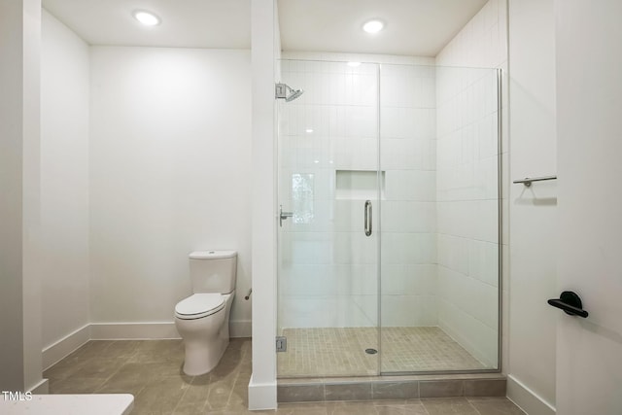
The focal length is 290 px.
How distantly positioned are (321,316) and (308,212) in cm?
85

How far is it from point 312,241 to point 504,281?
4.38 feet

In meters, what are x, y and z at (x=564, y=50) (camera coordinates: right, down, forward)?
(0.77, -0.48, 0.87)

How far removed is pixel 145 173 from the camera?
8.41 ft

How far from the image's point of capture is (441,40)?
2.45 meters

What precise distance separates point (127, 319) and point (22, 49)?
6.96 ft

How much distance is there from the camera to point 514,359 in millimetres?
1740

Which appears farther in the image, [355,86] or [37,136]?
[355,86]

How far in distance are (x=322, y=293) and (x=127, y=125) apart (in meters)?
2.26

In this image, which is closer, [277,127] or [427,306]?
[277,127]

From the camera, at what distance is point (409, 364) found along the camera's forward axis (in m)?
1.91

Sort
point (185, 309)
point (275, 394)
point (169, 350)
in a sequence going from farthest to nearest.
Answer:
point (169, 350) > point (185, 309) > point (275, 394)

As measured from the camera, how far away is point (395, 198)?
7.40 ft

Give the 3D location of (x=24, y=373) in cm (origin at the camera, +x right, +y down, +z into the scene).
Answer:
(-157, 91, 156)

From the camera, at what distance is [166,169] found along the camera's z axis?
258 centimetres

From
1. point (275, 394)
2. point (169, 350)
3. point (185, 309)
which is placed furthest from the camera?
point (169, 350)

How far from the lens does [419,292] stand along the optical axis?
2279 mm

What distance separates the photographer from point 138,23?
2.25 metres

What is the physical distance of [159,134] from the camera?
257 cm

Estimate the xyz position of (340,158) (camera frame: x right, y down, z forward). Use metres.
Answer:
(0.24, -0.40, 2.34)

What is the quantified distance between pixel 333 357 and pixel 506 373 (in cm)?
109

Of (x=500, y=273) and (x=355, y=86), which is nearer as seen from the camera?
(x=500, y=273)

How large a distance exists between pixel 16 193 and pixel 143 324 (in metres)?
1.49
